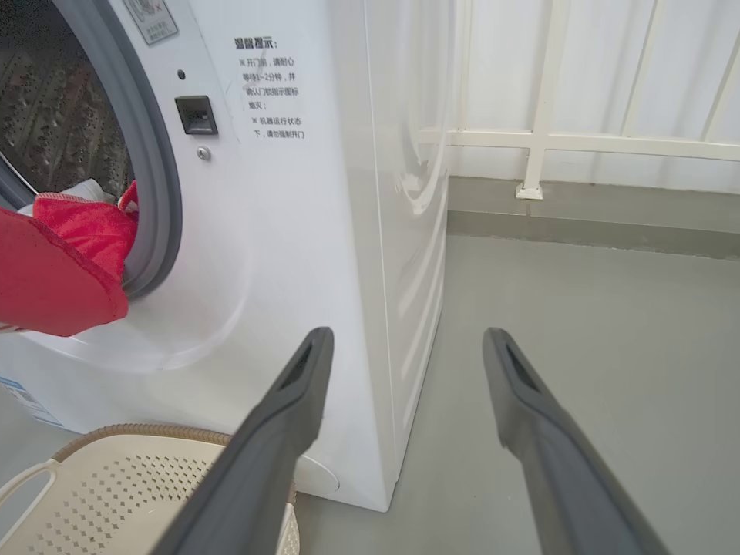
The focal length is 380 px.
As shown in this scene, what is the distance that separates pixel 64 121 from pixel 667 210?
1.224 metres

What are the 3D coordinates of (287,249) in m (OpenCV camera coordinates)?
(-0.053, -0.018, 0.245)

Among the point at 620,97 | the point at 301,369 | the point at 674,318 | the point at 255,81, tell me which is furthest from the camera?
the point at 620,97

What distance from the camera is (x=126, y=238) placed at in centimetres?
34.8

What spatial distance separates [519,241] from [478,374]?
448mm

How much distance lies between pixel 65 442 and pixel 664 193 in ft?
4.664

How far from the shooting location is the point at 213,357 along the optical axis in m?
0.344

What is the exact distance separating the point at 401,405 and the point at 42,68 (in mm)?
618

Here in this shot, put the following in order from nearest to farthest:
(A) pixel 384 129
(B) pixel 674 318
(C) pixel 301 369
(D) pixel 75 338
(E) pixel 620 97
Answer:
(C) pixel 301 369, (A) pixel 384 129, (D) pixel 75 338, (B) pixel 674 318, (E) pixel 620 97

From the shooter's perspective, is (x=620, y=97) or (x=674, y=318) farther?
(x=620, y=97)

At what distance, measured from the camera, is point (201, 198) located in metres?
0.267

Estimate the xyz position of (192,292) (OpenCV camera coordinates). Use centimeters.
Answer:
(-15.2, 1.3, 33.1)

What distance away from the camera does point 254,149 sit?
210mm

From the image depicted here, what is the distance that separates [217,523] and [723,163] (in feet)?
4.443

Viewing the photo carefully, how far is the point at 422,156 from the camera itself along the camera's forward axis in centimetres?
37.7

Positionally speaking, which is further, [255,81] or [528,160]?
[528,160]

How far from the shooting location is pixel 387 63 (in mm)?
240

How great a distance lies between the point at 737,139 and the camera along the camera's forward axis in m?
0.847

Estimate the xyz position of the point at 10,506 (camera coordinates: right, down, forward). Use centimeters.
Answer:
(-49.6, 31.5, 51.6)

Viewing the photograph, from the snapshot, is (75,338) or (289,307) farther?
(75,338)

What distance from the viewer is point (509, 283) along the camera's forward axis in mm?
808

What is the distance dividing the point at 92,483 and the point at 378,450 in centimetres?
35.1

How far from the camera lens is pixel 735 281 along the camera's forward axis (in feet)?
2.450
